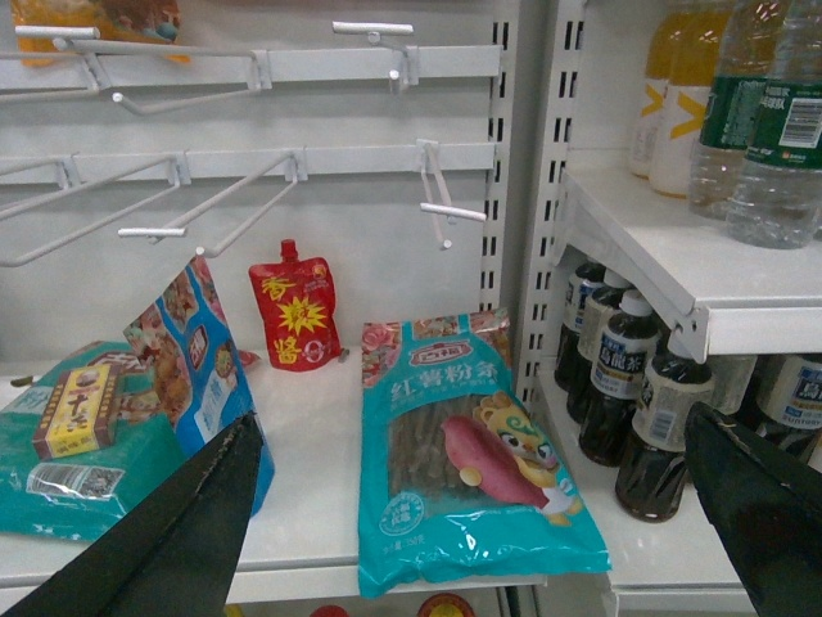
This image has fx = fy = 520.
- Which would the camera see as farther away: the teal snack bag @ (469, 494) or the red pouch @ (296, 296)?
- the red pouch
- What is the depth value of the bottle @ (775, 202)? A rough figure will do.
- approx. 38 centimeters
- Does the red pouch @ (296, 296) fit in 5.2 centimeters of space side to side? Write 1 for yes and 0 for no.
- 0
